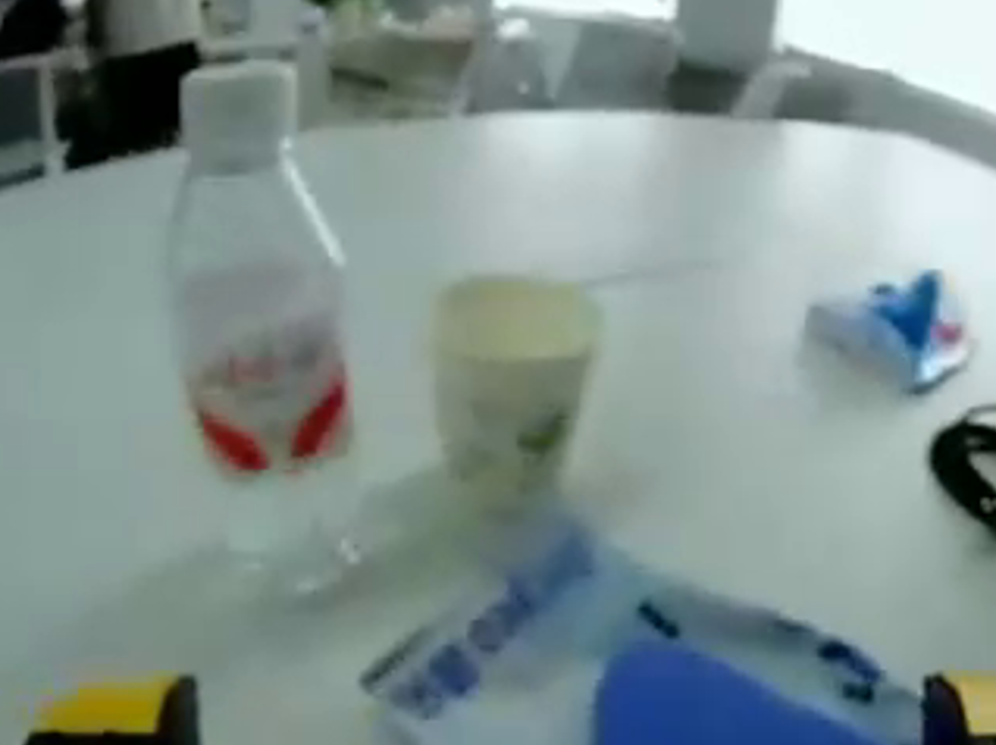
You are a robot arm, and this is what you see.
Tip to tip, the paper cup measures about 9.1 cm.
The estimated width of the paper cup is 5.2 cm.
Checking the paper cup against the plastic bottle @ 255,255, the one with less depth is the plastic bottle.
